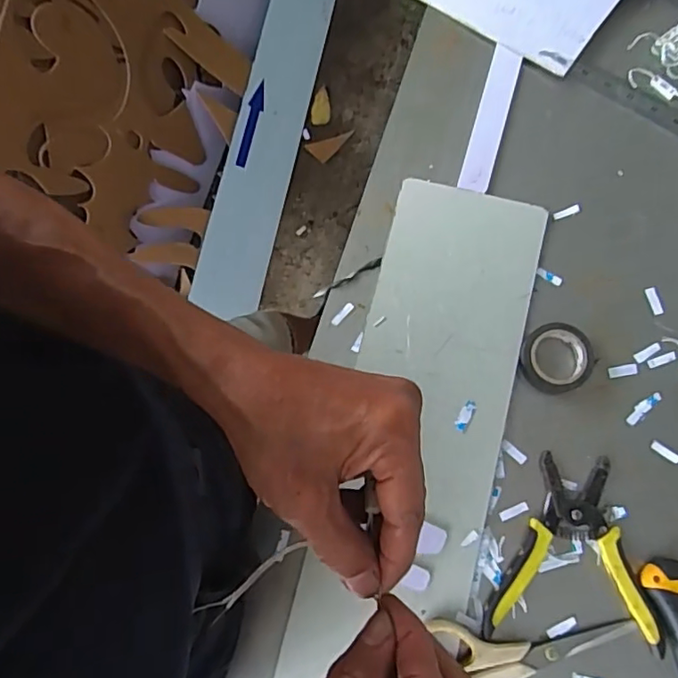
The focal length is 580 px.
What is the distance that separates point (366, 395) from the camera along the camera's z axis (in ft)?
0.830

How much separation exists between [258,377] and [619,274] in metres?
0.400

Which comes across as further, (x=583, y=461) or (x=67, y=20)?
(x=67, y=20)

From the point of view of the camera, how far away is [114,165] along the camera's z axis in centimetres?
114.7

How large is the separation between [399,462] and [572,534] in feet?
0.993

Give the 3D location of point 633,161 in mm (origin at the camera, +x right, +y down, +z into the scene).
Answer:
(282, -170, 540)

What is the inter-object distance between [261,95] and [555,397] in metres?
1.162

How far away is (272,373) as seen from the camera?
0.842 feet

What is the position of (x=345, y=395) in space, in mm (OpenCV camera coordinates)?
(3, 25, 252)

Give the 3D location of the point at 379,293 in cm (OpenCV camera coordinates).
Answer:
(3.7, -4.2, 52.7)

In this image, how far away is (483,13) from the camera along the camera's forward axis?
22.68 inches

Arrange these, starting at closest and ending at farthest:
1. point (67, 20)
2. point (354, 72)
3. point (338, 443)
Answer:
point (338, 443)
point (67, 20)
point (354, 72)

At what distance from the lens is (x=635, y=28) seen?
556 mm

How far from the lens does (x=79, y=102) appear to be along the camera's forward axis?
102.7 cm

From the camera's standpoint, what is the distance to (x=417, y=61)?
0.596 metres

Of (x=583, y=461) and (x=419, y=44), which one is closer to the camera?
(x=583, y=461)

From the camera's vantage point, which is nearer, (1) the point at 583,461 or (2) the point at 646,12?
(1) the point at 583,461

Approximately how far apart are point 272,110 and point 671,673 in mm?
1353

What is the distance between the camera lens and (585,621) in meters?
0.458

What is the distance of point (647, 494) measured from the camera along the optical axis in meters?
0.476

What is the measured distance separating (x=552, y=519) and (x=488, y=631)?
4.06 inches

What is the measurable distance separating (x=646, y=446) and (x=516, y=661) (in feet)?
0.684

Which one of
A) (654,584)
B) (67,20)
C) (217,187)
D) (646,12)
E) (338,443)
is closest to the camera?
(338,443)
